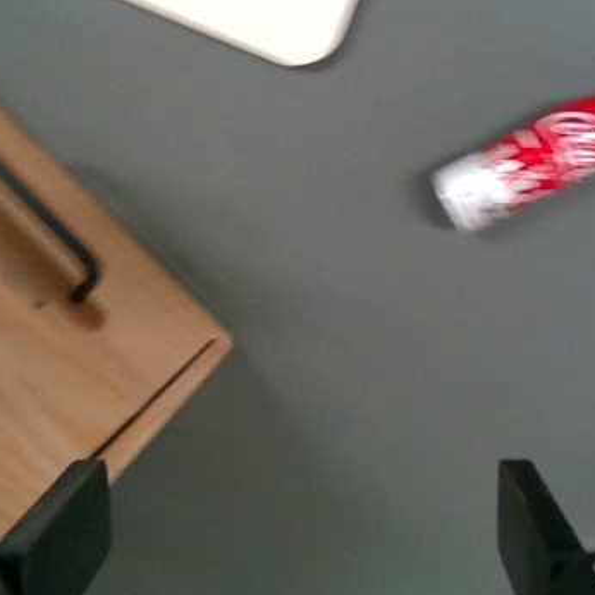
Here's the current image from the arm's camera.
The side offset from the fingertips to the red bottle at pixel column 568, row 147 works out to 17.2 cm right.
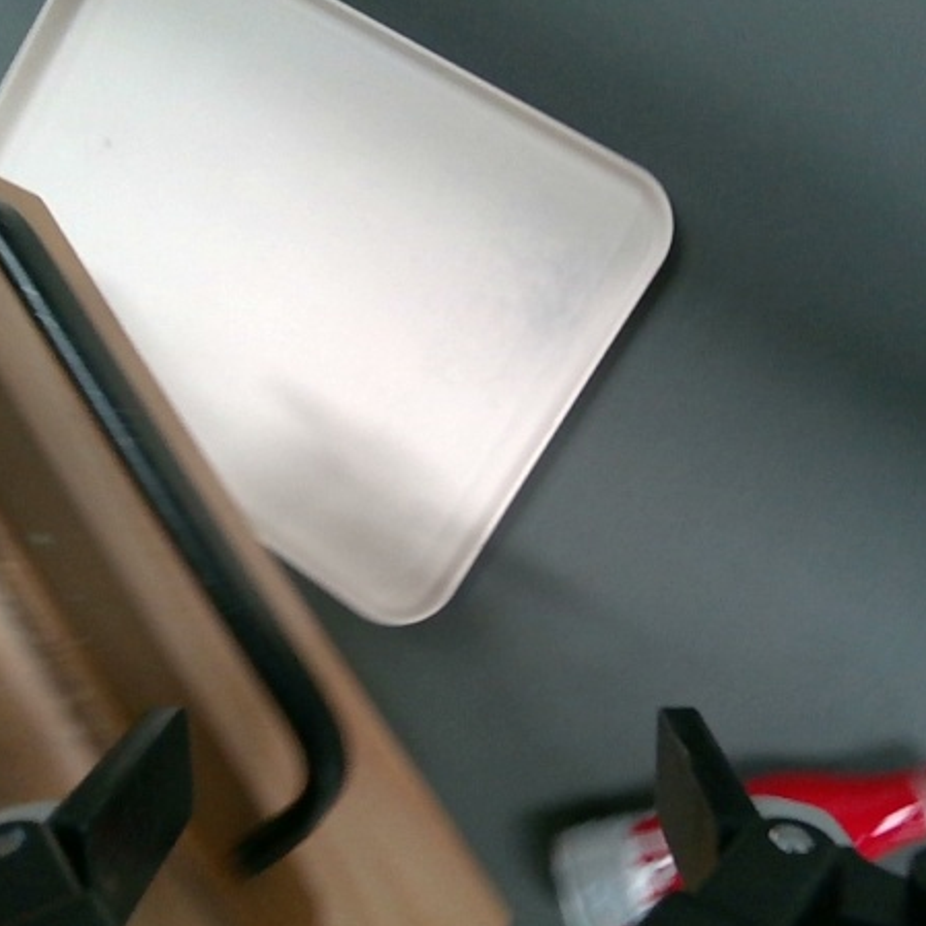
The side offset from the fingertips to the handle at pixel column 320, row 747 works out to 1.8 cm left.
